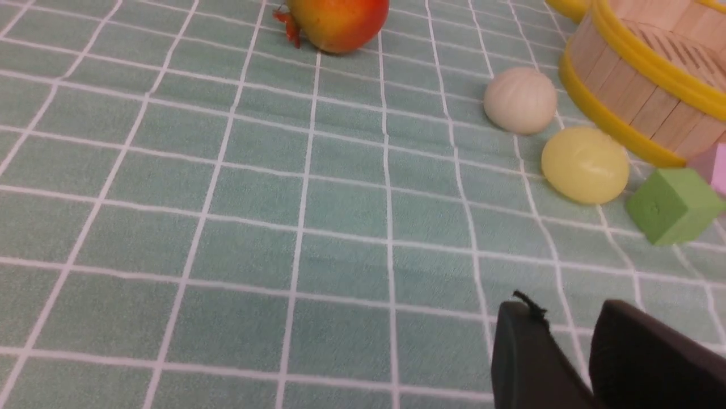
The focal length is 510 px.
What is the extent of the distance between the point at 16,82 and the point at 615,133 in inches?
15.74

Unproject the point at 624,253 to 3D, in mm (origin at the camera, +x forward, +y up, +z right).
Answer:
(307, -25, 155)

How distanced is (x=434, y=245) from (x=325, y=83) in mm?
145

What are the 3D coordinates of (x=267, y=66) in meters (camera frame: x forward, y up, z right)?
(0.341, 0.096, -0.065)

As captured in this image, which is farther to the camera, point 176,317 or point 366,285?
point 366,285

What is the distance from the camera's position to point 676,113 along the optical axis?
36.7 cm

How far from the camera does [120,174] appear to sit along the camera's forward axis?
0.244 meters

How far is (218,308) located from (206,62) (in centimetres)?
18.2

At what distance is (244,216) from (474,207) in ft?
0.433

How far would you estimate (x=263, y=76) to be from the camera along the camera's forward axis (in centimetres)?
33.3

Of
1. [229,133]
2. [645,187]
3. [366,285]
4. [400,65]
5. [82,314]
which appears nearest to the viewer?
[82,314]

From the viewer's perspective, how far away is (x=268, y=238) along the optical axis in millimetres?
241

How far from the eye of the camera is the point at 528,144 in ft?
1.197

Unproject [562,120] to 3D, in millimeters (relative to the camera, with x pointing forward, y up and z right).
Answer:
(402, 70, 154)

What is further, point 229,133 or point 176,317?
point 229,133

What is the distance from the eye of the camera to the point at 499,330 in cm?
11.0

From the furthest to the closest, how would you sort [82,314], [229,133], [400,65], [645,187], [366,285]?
[400,65] → [645,187] → [229,133] → [366,285] → [82,314]

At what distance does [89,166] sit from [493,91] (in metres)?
0.261

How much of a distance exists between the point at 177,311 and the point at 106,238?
0.156 feet

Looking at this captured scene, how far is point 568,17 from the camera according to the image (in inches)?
21.68

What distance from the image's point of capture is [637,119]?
1.268 feet

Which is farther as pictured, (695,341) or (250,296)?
(695,341)

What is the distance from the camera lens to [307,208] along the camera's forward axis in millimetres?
261
